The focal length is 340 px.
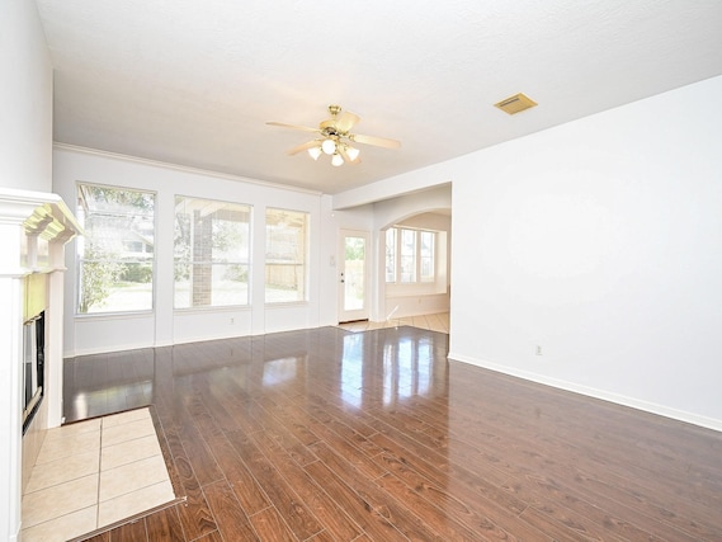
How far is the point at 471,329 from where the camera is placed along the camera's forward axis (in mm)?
4397

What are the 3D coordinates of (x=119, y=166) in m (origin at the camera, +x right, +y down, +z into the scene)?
(-3.39, -1.47, 4.91)

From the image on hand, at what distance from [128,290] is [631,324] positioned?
623 centimetres

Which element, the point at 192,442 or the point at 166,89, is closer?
the point at 192,442

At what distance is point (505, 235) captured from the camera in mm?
4031

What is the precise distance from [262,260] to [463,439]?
4.71 m

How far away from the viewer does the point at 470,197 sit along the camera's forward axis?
14.5 feet

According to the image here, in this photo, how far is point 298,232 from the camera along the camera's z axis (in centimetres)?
677

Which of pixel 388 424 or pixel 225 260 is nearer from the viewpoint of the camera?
pixel 388 424

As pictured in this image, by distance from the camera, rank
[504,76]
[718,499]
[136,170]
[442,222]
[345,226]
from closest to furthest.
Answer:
[718,499] < [504,76] < [136,170] < [345,226] < [442,222]

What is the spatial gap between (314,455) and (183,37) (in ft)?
9.75

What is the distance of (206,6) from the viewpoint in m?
2.07

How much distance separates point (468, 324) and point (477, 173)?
6.55ft

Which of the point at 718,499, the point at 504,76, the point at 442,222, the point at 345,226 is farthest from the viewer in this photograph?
the point at 442,222

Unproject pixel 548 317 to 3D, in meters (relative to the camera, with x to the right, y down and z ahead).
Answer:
(2.08, 0.52, 3.61)

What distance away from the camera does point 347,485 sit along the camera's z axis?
6.35ft

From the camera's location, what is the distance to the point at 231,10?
2.10 m

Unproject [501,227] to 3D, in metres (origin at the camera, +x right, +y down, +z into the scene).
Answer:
(1.75, -0.53, 4.07)

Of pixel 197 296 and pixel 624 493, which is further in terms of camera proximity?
pixel 197 296

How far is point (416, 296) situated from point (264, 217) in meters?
4.30

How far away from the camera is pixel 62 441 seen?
2.47m

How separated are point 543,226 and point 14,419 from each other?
4259mm

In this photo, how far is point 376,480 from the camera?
6.47 feet
